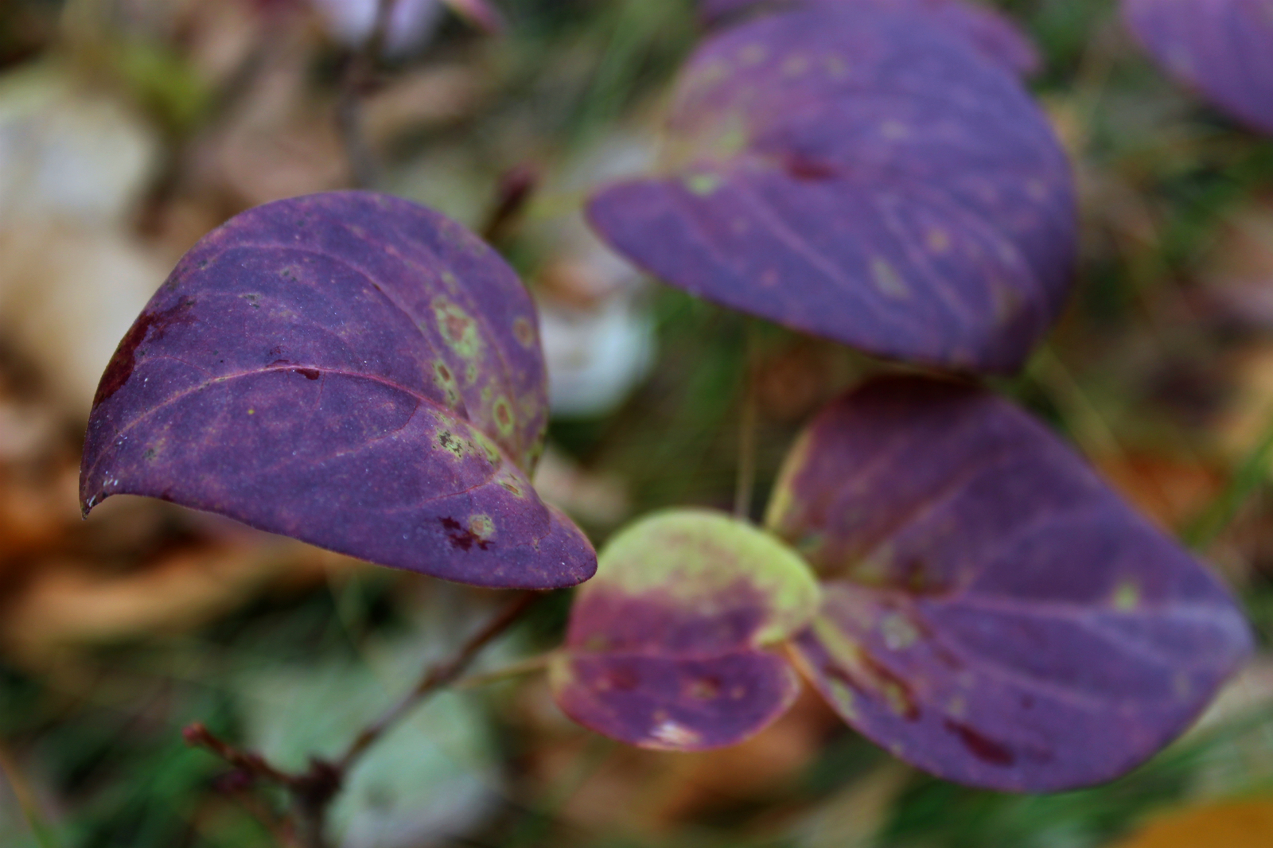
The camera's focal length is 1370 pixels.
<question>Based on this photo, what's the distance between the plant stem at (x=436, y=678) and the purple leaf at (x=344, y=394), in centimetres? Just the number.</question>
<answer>3.6</answer>
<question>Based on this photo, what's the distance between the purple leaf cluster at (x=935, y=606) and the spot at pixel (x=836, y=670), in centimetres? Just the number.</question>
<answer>1.5</answer>
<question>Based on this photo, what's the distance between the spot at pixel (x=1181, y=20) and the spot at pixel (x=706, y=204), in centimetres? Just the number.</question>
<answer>7.5</answer>
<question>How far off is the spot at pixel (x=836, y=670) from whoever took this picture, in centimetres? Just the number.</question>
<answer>13.5</answer>
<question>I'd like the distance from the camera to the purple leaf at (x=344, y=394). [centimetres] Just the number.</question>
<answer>10.5</answer>
